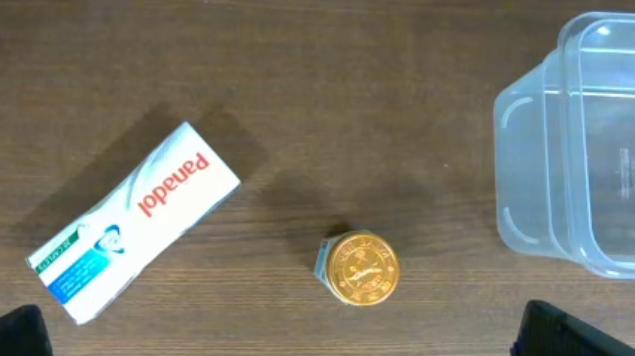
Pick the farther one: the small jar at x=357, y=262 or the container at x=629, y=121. container
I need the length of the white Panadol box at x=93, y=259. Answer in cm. 11.9
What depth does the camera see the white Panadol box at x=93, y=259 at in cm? 27.1
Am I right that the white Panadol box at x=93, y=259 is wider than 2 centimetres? Yes.
